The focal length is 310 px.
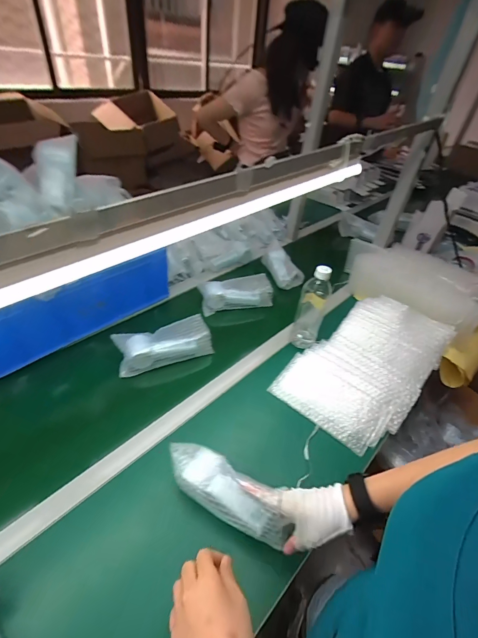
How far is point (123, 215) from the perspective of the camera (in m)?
0.31

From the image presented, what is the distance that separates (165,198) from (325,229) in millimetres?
1293

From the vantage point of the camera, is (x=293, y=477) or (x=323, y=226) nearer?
(x=293, y=477)

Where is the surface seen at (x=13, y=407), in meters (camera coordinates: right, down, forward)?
(-0.523, 0.206, 0.725)

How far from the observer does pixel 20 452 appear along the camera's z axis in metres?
0.73

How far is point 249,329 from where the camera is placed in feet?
3.18

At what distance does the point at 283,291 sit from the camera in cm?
99.5

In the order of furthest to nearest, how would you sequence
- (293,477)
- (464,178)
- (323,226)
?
(464,178), (323,226), (293,477)

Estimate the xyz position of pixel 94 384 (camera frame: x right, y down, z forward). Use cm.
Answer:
(-39.5, 18.0, 85.3)

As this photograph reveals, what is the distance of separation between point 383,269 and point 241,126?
909 mm

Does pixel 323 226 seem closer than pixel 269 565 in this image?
No

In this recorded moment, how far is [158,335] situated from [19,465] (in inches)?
17.74

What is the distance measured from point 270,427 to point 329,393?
14.8 cm

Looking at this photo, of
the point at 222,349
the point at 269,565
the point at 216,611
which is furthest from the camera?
the point at 222,349

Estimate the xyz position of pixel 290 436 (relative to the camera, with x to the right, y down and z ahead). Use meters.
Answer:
(0.102, 0.232, 0.616)

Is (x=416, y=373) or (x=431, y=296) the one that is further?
(x=431, y=296)

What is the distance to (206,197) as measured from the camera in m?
0.37

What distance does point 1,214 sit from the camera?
1.781 feet

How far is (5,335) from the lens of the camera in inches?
25.47

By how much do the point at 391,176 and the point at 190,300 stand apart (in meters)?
1.62

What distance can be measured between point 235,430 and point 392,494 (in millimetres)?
302

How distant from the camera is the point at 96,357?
86.1cm

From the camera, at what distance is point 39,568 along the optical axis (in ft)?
1.43
